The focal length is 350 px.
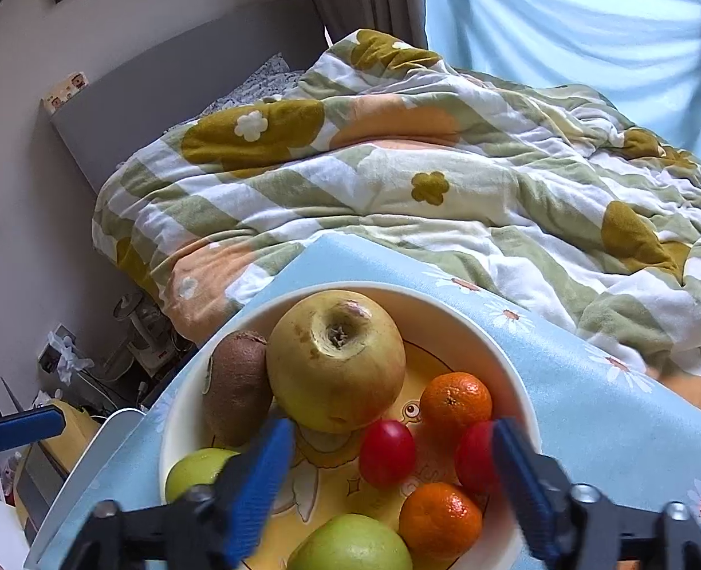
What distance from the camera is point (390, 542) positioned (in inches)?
4.29

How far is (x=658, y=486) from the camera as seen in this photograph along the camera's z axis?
0.383 feet

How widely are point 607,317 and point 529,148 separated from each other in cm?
43.9

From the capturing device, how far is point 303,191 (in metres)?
0.645

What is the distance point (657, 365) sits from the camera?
294 millimetres

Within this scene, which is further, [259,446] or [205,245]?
[205,245]

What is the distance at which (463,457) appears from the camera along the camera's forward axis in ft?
0.425

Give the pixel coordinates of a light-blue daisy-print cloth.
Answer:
(617, 418)

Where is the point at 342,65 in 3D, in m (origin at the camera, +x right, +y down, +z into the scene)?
(-0.039, -0.608, 0.836)

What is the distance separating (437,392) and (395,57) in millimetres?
872

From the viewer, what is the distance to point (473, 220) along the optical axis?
545mm

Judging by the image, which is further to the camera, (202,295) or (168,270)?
(168,270)

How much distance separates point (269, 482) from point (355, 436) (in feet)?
0.317

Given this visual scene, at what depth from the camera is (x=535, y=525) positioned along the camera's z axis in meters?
0.059

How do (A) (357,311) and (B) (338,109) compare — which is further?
(B) (338,109)

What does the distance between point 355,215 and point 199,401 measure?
487mm

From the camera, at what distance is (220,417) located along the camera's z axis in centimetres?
16.7

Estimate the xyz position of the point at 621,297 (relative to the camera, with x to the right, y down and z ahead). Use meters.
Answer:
(0.324, 0.003, 0.334)
